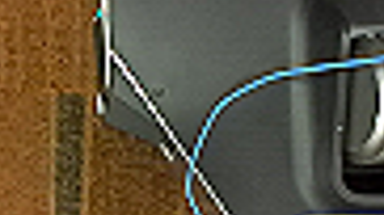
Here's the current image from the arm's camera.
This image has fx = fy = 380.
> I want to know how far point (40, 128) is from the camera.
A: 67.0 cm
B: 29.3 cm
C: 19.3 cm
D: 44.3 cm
A
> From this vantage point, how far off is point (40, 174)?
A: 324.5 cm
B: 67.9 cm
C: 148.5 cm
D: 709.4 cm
B
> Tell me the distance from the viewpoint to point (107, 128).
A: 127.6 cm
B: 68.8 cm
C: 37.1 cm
B
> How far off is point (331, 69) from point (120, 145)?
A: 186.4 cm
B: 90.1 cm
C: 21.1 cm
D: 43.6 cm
D
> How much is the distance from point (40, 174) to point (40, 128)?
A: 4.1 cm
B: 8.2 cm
B
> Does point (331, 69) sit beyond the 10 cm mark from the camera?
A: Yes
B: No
A
